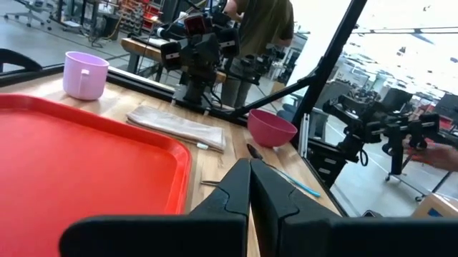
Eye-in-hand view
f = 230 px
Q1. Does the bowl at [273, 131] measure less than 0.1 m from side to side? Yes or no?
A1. No.

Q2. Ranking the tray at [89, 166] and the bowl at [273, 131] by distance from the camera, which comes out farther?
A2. The bowl.

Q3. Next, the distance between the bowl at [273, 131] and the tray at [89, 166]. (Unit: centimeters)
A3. Approx. 44.8 cm.

